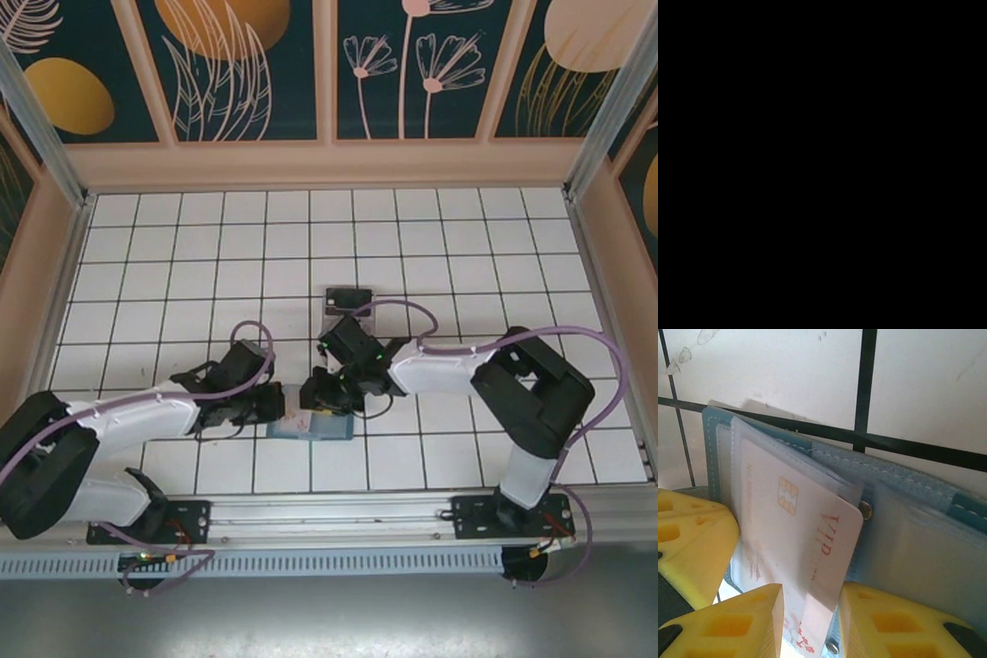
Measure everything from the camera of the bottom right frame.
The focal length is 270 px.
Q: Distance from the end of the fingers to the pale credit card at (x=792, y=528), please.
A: Distance is 2.4 cm.
